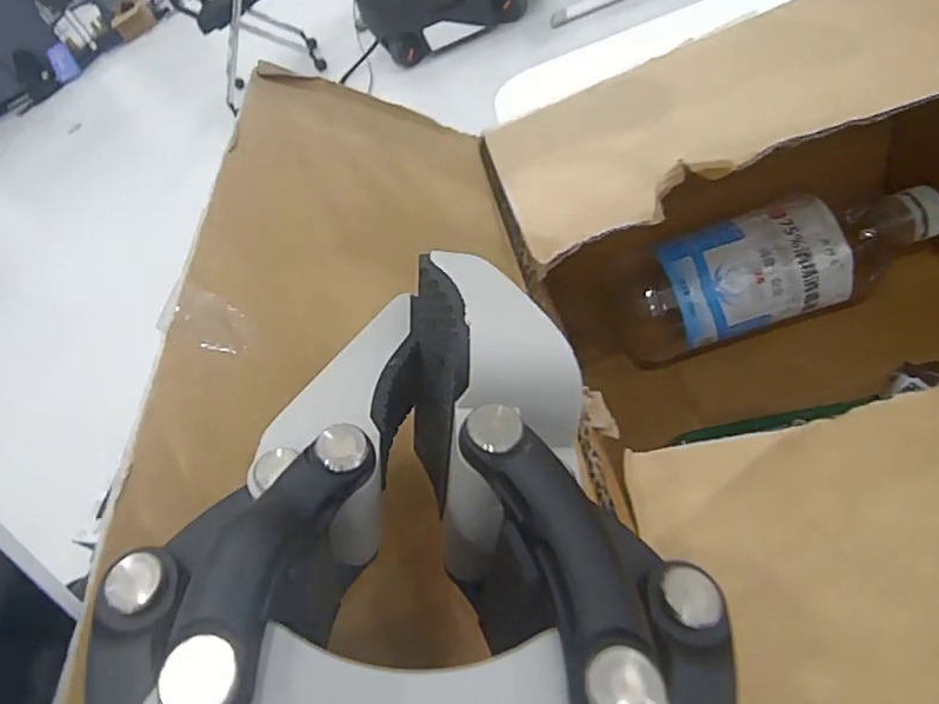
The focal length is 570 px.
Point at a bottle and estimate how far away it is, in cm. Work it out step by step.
Position in the image: (757, 270)
Opposite edges: (763, 209), (799, 315)
Apparent span = √((799 − 763)² + (315 − 209)²) = 112 px
True span ≈ 6.1 cm
Depth = focal length × true span / apparent span = 570 × 6.1 / 112 = 31.0 cm
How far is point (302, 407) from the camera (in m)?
0.096
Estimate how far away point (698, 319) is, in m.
0.308
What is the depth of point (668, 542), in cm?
16.4
